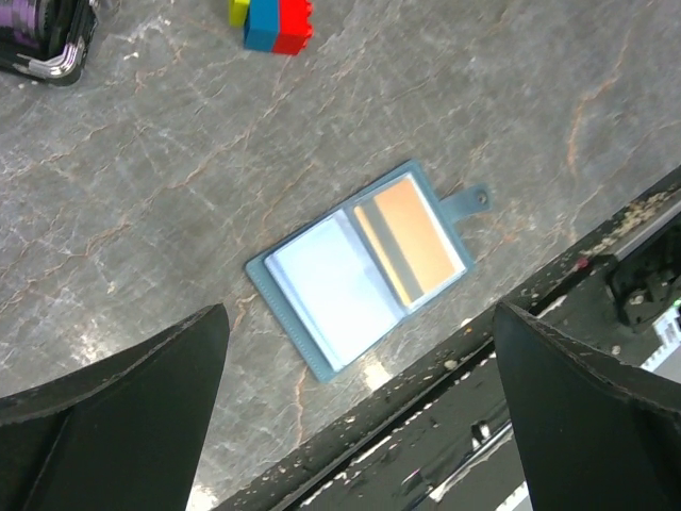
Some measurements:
Q1. How far back from the lens is the light-blue folding card holder seen at (365, 266)? Tell me briefly.
A1. Depth: 34.2 centimeters.

Q2. The spot at pixel (410, 192) and the spot at pixel (241, 376): distance? Tell me briefly.
A2. The distance is about 18.4 centimeters.

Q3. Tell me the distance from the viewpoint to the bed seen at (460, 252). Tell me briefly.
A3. I can't tell, because I don't see any bed.

Q4. camera to the spot at pixel (285, 405) distance pls
Tell me briefly.
A4. Maybe 32.9 centimeters.

